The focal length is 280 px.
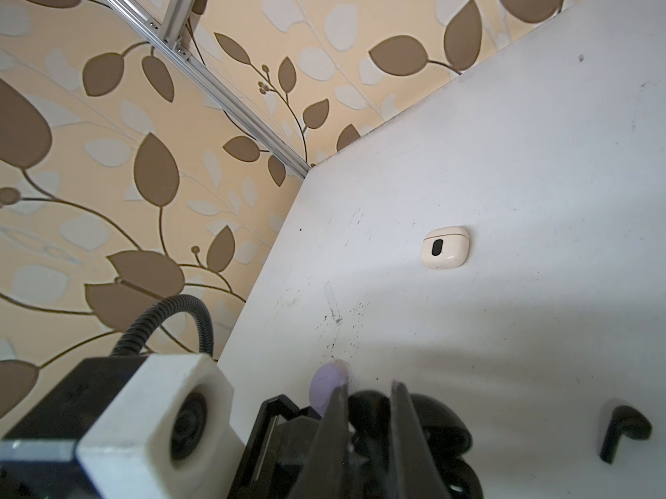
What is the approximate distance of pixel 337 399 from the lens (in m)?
0.085

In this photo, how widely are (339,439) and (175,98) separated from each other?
0.832m

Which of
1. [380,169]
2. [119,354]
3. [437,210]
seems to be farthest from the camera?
[380,169]

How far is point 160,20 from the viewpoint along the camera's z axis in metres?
0.677

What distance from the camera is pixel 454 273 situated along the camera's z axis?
0.284 m

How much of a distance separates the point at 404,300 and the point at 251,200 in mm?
591

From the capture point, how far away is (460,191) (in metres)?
0.338

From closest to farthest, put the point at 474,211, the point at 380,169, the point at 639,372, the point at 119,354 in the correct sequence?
1. the point at 119,354
2. the point at 639,372
3. the point at 474,211
4. the point at 380,169

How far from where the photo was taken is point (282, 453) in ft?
0.441

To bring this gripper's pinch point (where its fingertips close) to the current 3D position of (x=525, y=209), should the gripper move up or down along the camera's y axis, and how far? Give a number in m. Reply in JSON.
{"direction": "up", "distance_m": 0.086}

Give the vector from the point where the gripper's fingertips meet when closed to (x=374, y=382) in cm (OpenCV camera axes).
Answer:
(3.4, 8.3, 20.0)

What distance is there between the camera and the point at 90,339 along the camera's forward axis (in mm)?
560

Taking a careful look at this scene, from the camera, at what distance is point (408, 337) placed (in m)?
0.289

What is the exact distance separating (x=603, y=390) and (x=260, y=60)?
0.774 metres

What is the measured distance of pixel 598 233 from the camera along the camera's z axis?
0.654ft

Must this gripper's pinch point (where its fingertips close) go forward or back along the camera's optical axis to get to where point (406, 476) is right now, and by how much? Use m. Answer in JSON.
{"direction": "back", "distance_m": 0.036}

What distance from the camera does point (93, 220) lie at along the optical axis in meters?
0.586

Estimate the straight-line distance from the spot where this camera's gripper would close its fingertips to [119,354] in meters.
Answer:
0.089

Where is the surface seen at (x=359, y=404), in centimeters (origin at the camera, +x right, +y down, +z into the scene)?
(1.0, 4.9, 9.6)

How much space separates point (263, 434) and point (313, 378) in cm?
18.6

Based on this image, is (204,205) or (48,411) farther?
(204,205)

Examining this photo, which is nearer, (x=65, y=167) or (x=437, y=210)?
(x=437, y=210)

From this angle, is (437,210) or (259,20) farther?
(259,20)

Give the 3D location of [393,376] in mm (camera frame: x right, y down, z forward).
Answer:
(63, 120, 280)

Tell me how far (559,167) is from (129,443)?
34.9 cm

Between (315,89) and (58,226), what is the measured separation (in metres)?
0.548

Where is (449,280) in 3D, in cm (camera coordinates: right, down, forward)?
(12.5, 3.1, 28.5)
